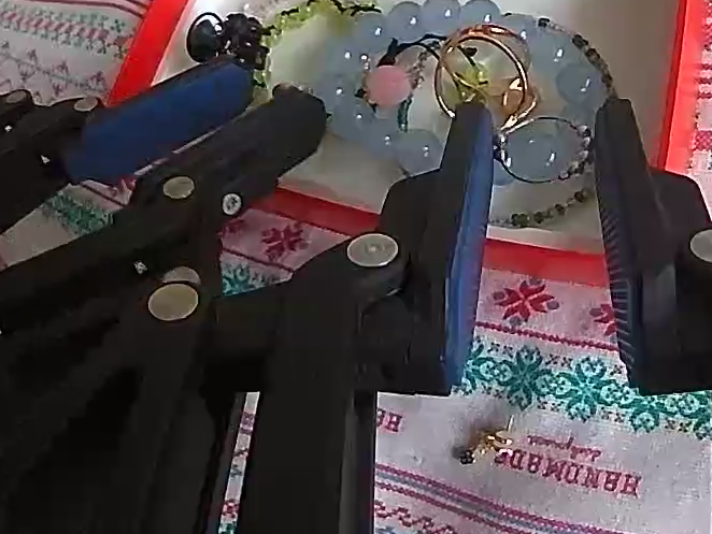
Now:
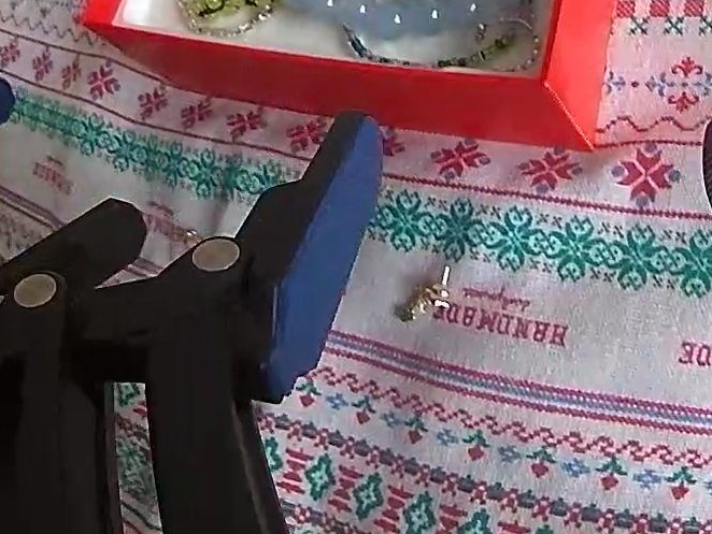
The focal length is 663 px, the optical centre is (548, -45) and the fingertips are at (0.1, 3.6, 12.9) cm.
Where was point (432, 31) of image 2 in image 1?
[505, 181]
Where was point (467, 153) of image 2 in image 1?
[533, 295]
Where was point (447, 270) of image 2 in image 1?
[511, 417]
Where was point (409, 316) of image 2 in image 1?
[468, 459]
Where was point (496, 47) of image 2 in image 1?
[575, 201]
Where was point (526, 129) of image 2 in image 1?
[597, 270]
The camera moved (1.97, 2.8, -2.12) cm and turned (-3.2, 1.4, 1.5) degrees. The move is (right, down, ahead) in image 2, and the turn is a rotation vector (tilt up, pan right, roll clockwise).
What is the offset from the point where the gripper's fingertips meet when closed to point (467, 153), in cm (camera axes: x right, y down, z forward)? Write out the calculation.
Match in image 1: (533, 295)
Lens distortion: too large to triangulate
Estimated depth ≈ 20.3 cm
Right of the camera ≈ -2.6 cm
Down from the camera ≈ 6.3 cm
Offset = (right, down, depth) − fingertips = (-2.6, 6.3, 20.3) − (0.1, 3.6, 12.9) = (-2.7, 2.7, 7.4) cm
If I closed now, would that point be between the fingertips? no
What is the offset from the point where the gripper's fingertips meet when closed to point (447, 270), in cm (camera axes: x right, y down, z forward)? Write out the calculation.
Match in image 1: (511, 417)
Lens distortion: too large to triangulate
Estimated depth ≈ 18.3 cm
Right of the camera ≈ -3.1 cm
Down from the camera ≈ 9.6 cm
Offset = (right, down, depth) − fingertips = (-3.1, 9.6, 18.3) − (0.1, 3.6, 12.9) = (-3.2, 6.0, 5.4) cm
If I closed now, would that point be between the fingertips? no
